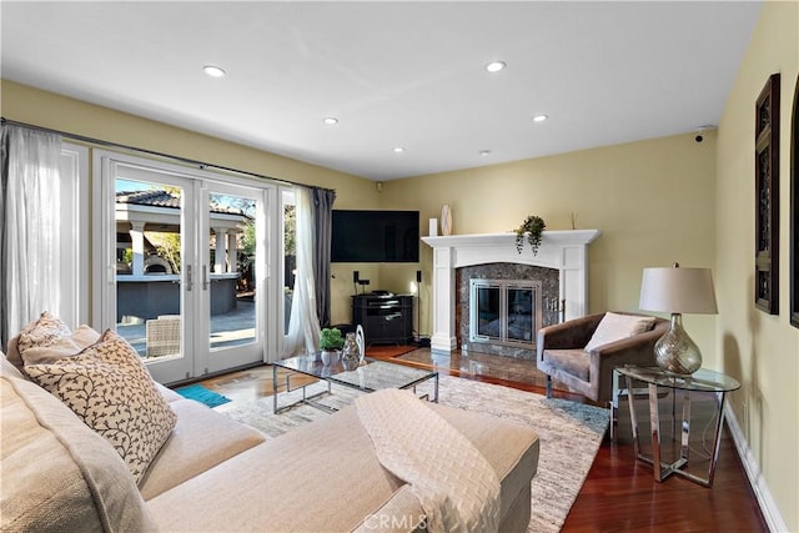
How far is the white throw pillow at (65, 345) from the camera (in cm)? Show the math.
Edge pixels: (23, 363), (97, 332)
Real size ≈ 29.3 cm
Apparent size = sqrt((97 - 23)^2 + (363 - 332)^2) = 80 px
Focal length ≈ 380 px
Depth = focal length * real size / apparent size = 380 * 29.3 / 80 = 139.2 cm
